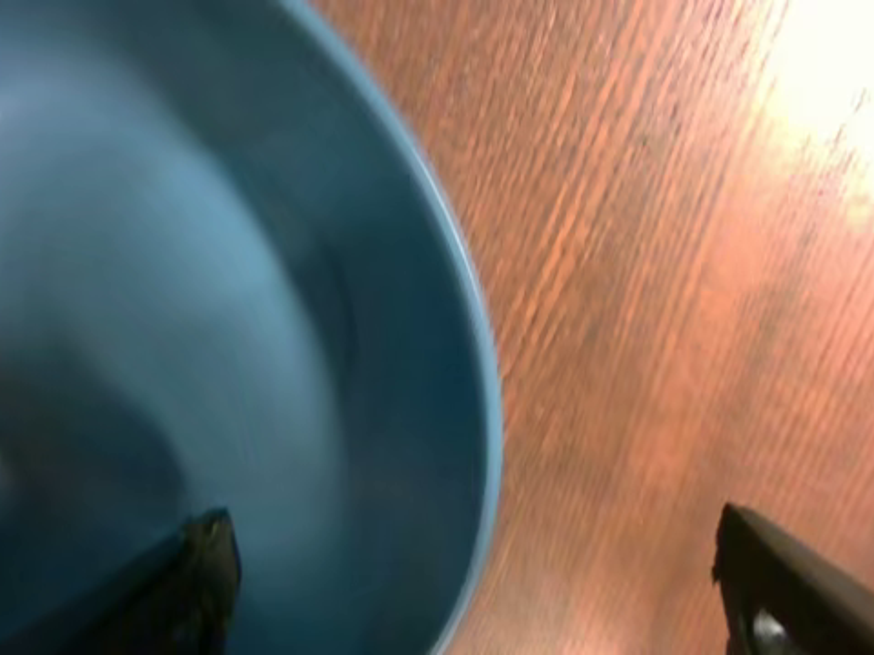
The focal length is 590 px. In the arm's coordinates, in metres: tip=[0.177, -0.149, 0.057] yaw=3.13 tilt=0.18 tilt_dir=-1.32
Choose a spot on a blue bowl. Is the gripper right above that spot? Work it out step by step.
Blue bowl: at (190, 342)
Spot straight below the gripper: (475, 400)
Offset right in the image ~ -0.074 m
Offset up in the image ~ 0.014 m
Image right, in the arm's axes = (cos(yaw), sin(yaw)) = (cos(3.13), sin(3.13)) = (-1.000, 0.012)
Image up, in the arm's axes = (-sin(yaw), cos(yaw)) = (-0.012, -1.000)
Move = offset right * image right + offset up * image up = -0.074 * (-1.000, 0.012) + 0.014 * (-0.012, -1.000) = (0.074, -0.015) m
Target = tip + move = (0.177, -0.149) + (0.074, -0.015) = (0.251, -0.164) m
Length of the move = sqrt(0.074**2 + (-0.015)**2) = 0.076 m
Lined up (within 0.02 m)? 0.076 >= 0.02, so no
